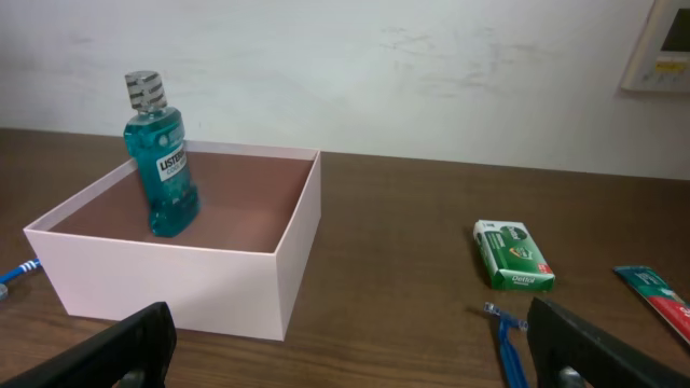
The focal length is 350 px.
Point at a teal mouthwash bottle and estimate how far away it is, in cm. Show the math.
Position in the image: (154, 129)
Endpoints: (140, 72), (177, 233)
Apparent size = sqrt((177 - 140)**2 + (233 - 72)**2) = 165 px
Actual size ~ 17.4 cm
Distance = focal length * actual size / apparent size = 350 * 17.4 / 165 = 36.9 cm
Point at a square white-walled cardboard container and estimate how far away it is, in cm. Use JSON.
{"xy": [229, 290], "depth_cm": 25.9}
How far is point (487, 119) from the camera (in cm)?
57.4
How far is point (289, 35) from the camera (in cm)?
55.1
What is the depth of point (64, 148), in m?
0.62
